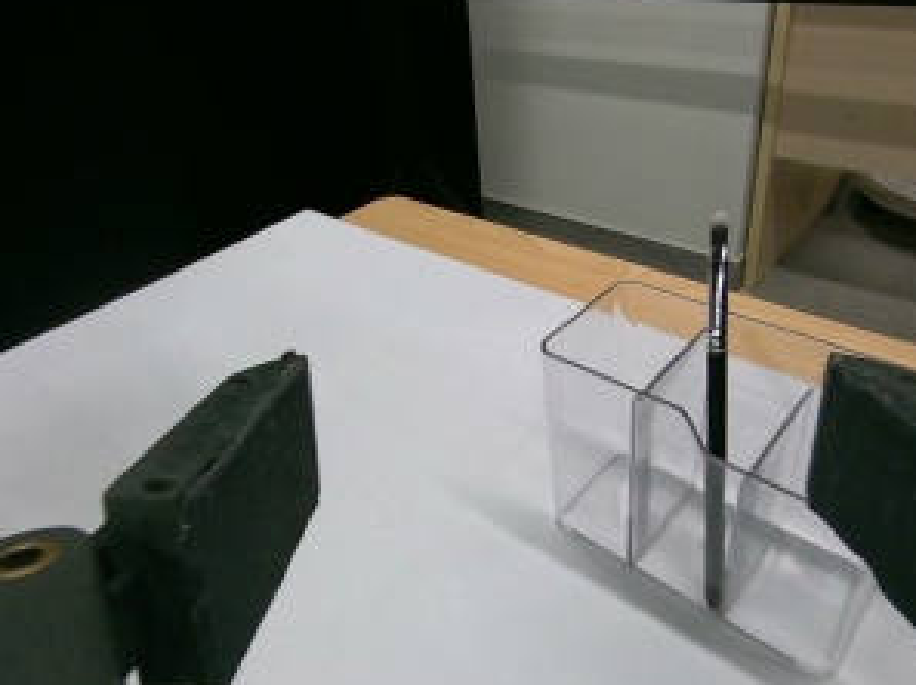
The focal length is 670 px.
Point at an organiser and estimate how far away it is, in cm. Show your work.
Location: (627, 350)
Endpoints: (648, 577), (788, 334)
Span in pixels = √((788 − 648)² + (577 − 334)²) = 280 px
Actual span ≈ 11.4 cm
Depth = focal length × actual span / span in pixels = 670 × 11.4 / 280 = 27.3 cm
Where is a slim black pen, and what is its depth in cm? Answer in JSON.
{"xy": [717, 374], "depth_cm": 25.4}
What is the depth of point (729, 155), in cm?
142.1
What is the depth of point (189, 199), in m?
1.26
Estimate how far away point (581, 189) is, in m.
1.71
